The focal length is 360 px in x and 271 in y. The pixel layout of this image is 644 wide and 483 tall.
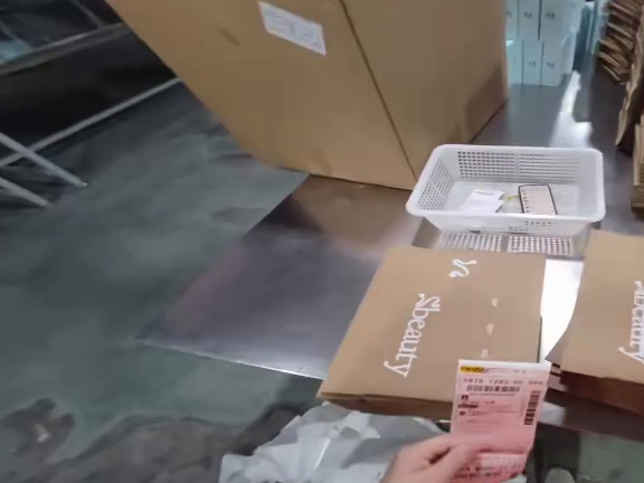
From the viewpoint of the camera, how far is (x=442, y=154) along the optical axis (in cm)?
86.2

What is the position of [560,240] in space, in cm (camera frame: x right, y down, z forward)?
(47.4, -1.5, 65.6)

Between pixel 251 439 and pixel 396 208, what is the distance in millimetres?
1192

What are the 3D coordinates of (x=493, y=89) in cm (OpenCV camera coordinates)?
(48.1, -63.0, 104.6)

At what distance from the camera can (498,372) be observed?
261 millimetres

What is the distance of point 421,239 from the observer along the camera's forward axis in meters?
0.832

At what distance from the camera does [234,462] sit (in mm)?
1388

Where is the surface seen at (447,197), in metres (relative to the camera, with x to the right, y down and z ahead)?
(0.285, -0.153, 0.885)

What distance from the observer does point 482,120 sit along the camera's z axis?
1.074 metres

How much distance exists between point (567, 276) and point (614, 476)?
0.959 m

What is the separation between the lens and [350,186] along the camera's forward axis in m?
1.093

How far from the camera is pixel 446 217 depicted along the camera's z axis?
0.807 meters

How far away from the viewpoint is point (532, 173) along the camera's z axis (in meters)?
0.775

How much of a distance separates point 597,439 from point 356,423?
0.795 metres

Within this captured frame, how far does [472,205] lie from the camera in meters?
0.848

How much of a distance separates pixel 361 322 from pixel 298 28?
61.6 centimetres
